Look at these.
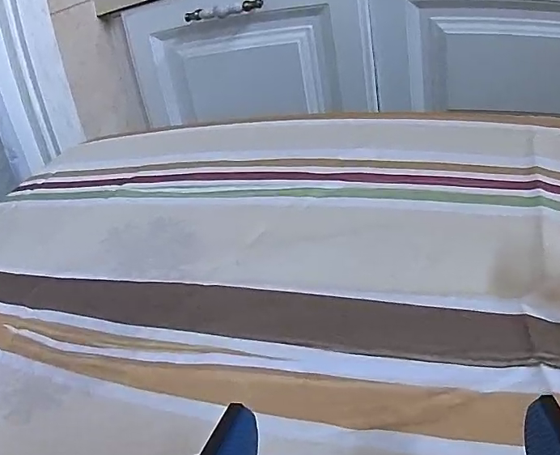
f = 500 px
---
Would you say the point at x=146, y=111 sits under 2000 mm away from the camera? Yes.
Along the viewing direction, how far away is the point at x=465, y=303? 202 mm from the camera.
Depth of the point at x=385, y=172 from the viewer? About 317 mm from the camera.
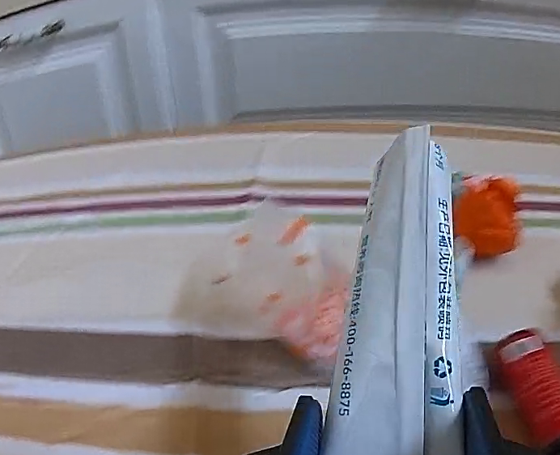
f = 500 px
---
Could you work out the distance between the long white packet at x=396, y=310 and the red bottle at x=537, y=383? It's about 91 mm.
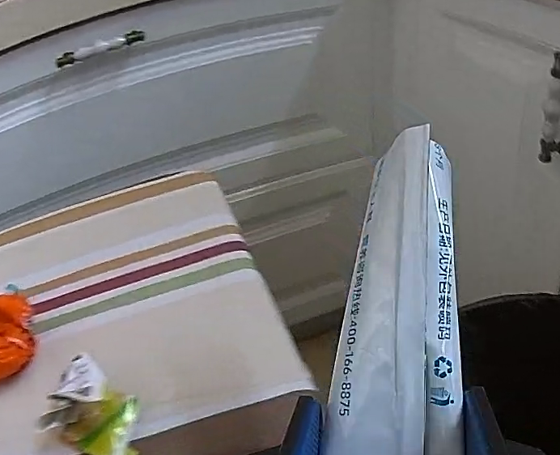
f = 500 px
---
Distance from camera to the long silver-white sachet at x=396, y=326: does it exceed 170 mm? No.
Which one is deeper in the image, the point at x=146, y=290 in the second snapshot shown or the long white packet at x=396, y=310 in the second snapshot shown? The point at x=146, y=290 in the second snapshot shown is farther.
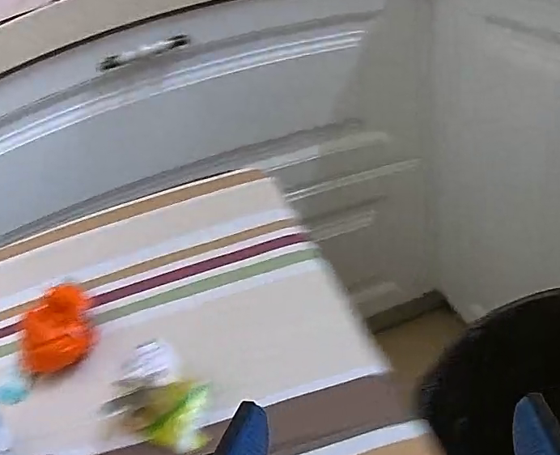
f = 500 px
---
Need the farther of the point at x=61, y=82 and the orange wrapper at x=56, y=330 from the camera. The point at x=61, y=82 is the more distant one.
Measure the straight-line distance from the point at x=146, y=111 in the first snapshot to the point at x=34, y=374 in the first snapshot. I get 648 mm.
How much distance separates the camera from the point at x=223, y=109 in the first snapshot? The point at x=223, y=109 in the first snapshot sits about 758 mm away.
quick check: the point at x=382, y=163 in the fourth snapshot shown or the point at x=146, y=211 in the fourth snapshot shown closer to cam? Closer: the point at x=146, y=211 in the fourth snapshot shown
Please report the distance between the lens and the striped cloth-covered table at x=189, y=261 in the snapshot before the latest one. Roughly 301 mm.
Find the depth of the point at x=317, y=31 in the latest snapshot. Around 664 mm.
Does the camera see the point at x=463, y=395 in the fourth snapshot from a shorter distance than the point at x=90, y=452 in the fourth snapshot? No.
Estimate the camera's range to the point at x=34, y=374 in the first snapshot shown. Somewhere near 223 mm.
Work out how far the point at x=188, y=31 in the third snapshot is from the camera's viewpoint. Depth: 622 mm.
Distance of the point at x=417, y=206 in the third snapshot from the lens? 128 mm from the camera.
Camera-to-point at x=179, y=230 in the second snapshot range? I'd estimate 306 mm.
